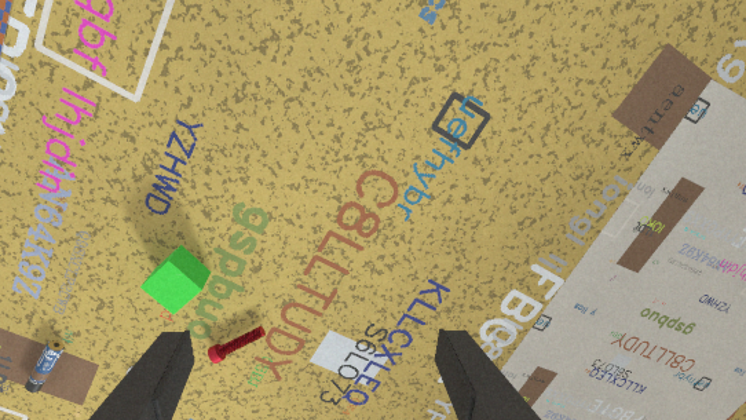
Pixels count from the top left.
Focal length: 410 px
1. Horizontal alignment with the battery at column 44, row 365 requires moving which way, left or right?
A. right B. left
B
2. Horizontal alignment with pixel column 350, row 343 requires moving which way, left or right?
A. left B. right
B
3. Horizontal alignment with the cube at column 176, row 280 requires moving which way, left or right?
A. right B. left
B
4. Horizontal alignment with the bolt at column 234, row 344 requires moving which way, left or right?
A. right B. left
B
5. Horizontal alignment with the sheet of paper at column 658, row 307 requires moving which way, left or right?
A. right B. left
A
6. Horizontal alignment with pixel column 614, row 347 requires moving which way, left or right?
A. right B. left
A
